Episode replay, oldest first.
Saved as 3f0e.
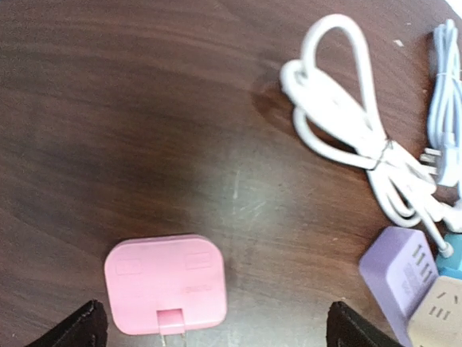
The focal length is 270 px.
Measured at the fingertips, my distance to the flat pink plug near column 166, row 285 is fifty-one millimetres.
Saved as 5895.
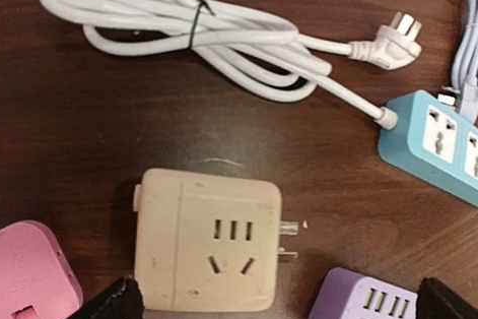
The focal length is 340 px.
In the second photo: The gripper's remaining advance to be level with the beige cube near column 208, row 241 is thirty-one millimetres.
